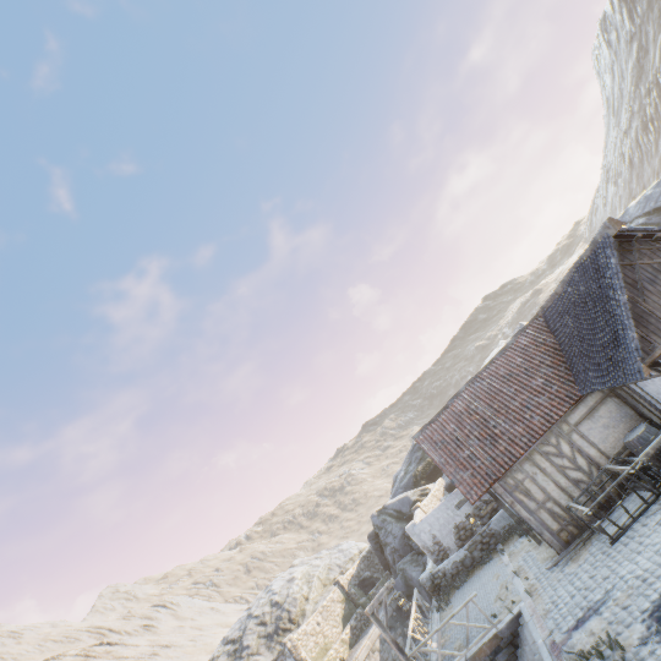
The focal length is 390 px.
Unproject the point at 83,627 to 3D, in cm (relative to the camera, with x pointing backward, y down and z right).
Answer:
(-7340, 5672, -4685)

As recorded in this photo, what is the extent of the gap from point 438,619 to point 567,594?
774 centimetres

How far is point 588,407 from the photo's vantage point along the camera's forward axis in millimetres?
13214

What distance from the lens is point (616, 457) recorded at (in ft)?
40.3

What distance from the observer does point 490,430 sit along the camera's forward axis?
1478cm

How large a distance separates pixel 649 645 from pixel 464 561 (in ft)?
40.6

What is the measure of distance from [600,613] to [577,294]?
884 cm

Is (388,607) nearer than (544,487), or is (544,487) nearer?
(544,487)

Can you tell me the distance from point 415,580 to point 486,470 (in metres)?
15.8

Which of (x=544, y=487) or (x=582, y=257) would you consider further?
(x=544, y=487)

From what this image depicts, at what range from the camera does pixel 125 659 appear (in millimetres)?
54288

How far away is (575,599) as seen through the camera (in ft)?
32.7

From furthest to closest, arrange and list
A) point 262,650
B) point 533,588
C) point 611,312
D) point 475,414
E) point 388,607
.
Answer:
point 262,650
point 388,607
point 475,414
point 533,588
point 611,312

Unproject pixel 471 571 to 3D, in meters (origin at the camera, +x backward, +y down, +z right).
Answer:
(-17.94, 11.41, 6.72)

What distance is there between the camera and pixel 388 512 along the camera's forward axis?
1191 inches

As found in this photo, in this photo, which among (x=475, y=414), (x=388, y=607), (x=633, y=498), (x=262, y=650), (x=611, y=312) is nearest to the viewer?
(x=611, y=312)

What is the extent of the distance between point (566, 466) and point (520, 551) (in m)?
4.91

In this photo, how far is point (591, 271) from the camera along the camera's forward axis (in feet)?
37.1

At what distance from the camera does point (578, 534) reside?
485 inches

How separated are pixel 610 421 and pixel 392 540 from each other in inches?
783

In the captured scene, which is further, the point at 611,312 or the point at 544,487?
the point at 544,487

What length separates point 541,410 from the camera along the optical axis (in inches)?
545

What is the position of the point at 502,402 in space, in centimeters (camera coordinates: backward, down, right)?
(-1520, 286, 681)
